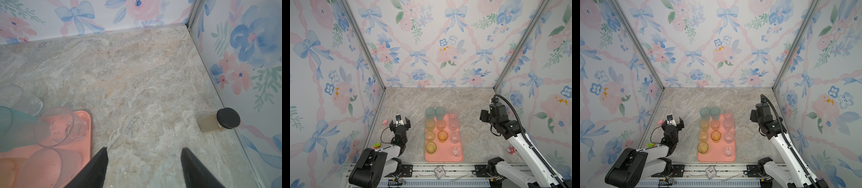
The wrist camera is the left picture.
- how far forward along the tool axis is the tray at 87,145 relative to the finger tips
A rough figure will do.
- 148 millimetres.
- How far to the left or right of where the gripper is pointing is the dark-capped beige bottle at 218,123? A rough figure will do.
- Right 171 millimetres.
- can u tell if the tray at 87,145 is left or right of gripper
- Left.
